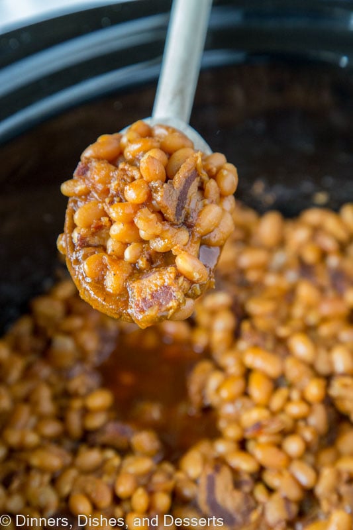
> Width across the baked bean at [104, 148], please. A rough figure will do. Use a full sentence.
The baked bean at [104, 148] measures 1 cm across.
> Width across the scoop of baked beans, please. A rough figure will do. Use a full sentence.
The scoop of baked beans measures 7 cm across.
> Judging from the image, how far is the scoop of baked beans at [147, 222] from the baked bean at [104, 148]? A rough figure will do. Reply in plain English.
Straight-line distance, the scoop of baked beans at [147, 222] to the baked bean at [104, 148]: 4 cm.
